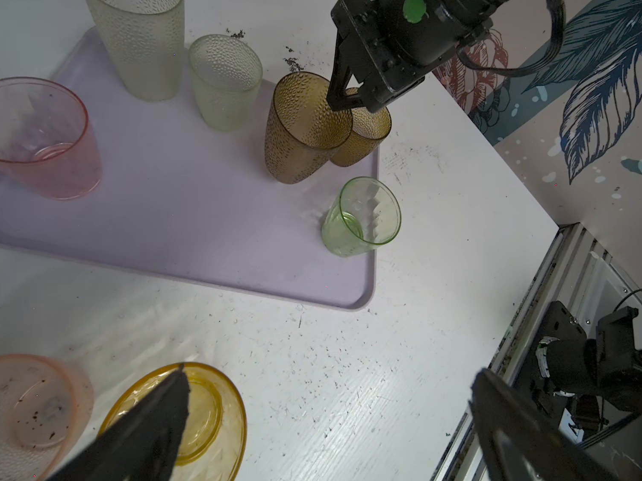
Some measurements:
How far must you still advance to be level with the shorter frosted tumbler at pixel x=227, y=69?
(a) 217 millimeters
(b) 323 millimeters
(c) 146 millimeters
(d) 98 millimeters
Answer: b
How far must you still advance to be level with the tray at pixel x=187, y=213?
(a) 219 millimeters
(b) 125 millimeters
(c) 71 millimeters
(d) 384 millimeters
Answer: a
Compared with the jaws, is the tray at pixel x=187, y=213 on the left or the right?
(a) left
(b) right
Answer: a
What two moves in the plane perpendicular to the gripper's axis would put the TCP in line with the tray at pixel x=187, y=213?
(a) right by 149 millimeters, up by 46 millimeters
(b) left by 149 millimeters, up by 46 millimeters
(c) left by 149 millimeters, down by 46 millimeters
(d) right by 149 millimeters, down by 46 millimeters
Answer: c
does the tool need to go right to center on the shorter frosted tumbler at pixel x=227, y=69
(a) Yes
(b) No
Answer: b
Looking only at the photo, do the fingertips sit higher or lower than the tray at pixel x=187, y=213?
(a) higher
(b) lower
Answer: b
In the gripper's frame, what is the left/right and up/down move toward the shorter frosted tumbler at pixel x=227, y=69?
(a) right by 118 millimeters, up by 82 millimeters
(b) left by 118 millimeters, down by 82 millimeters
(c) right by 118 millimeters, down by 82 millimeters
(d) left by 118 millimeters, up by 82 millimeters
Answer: d
